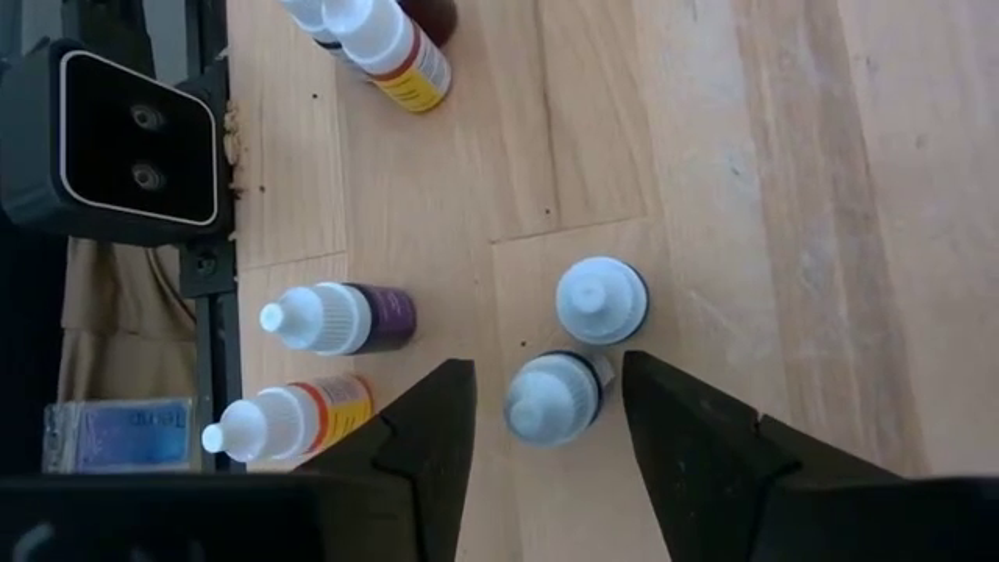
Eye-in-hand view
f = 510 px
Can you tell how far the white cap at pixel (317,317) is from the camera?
Estimated at 0.112 m.
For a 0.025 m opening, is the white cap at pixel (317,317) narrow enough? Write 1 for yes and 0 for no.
1
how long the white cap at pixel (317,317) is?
0.026 m or so.
